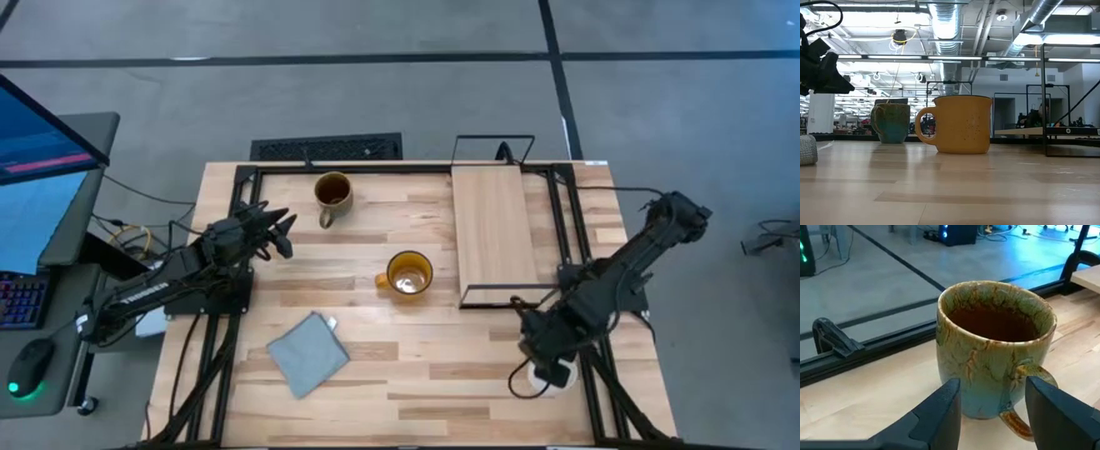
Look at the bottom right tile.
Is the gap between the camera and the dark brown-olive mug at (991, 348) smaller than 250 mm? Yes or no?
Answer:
yes
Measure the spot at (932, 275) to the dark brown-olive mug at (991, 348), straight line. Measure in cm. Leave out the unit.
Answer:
243.6
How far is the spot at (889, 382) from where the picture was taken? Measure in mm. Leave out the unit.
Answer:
292
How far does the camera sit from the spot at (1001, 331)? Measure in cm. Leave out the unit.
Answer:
26.6
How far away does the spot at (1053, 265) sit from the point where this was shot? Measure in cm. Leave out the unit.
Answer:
302.8
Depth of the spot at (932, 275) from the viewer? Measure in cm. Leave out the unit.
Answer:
253.7
